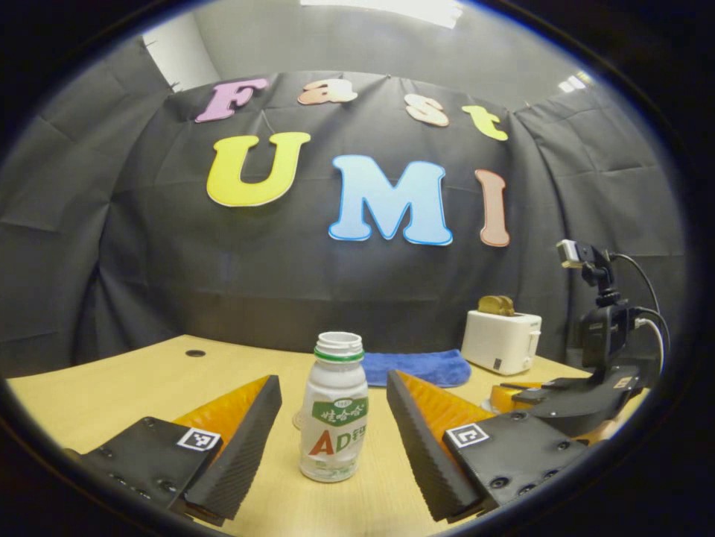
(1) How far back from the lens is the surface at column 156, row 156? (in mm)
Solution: That's 584 millimeters.
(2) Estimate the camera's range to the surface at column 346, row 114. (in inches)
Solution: Roughly 26 inches from the viewpoint.
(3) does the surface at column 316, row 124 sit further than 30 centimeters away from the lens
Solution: Yes
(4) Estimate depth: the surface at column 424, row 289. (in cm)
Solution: Around 66 centimeters.
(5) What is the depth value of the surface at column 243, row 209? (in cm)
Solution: Somewhere near 63 centimeters.
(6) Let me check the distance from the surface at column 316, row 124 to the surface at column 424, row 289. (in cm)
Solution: roughly 70 centimeters
